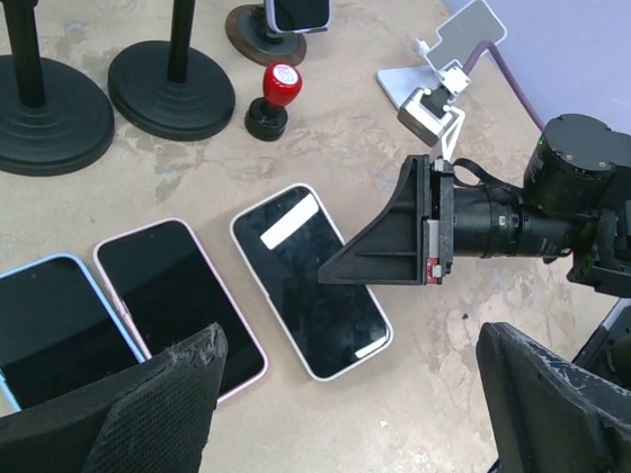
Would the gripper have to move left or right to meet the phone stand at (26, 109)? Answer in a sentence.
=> It's left for the phone stand at (26, 109).
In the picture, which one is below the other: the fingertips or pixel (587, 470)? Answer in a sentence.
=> Pixel (587, 470) appears below the fingertips in the picture.
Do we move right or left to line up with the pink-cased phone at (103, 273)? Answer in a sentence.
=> I'm going with left.
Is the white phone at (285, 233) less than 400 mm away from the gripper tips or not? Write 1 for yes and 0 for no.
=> 1
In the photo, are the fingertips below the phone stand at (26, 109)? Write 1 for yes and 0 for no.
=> 1.
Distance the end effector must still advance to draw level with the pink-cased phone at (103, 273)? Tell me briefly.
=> Estimated 145 mm.
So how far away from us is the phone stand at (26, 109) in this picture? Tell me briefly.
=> Around 372 mm.
